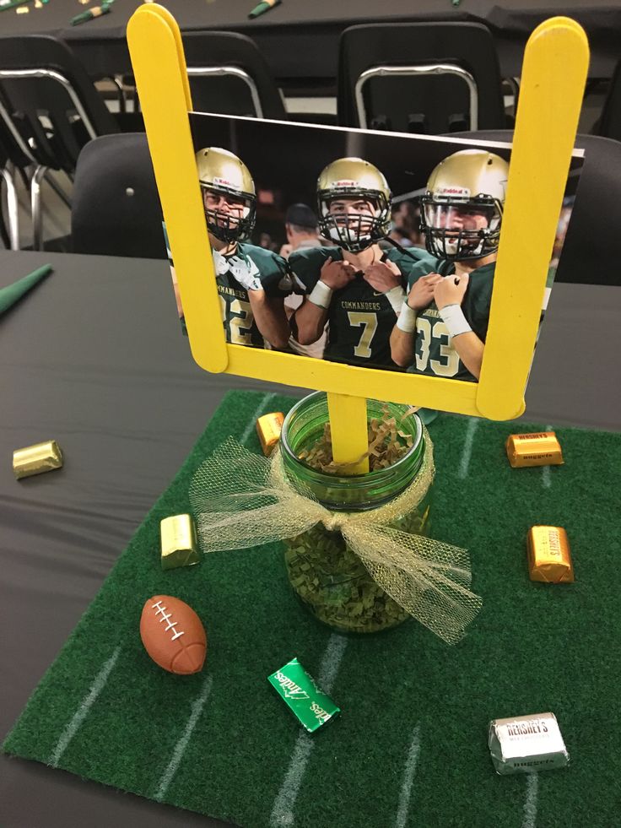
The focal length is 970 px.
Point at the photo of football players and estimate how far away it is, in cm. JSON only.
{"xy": [456, 271], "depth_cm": 35.6}
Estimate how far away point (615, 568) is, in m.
0.490
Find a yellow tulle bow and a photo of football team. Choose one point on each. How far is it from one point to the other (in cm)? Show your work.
Yellow tulle bow: at (382, 549), depth: about 42.5 cm
Photo of football team: at (354, 246), depth: about 36.4 cm
Gap in the image plane: about 12.3 cm
Depth gap = 42.5 - 36.4 = 6.1 cm
Straight-line distance = sqrt(gap in the image plane^2 + depth gap^2) = sqrt(12.3^2 + 6.1^2) = 13.7 cm
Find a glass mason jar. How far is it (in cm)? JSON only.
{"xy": [348, 493], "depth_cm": 42.7}
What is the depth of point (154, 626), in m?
0.460
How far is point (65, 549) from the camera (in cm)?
53.0
